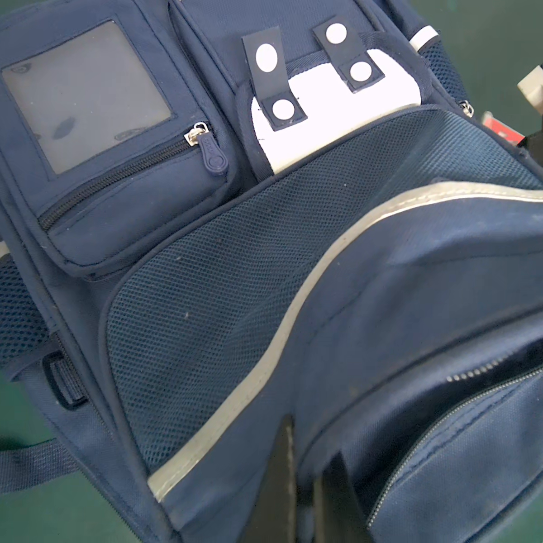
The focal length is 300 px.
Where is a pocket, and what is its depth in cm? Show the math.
Pixel: (112, 153)
Opposite edges: (2, 183), (189, 67)
Span in pixels = √((189 - 2)² + (183 - 67)²) = 220 px
Real span ≈ 13.8 cm
Distance from the camera = focal length · real span / span in pixels = 300 · 13.8 / 220 = 18.8 cm
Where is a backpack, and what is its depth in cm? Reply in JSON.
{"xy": [233, 244], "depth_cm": 17.3}
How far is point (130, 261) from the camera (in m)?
0.192
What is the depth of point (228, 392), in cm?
14.1
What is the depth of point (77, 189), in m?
0.187
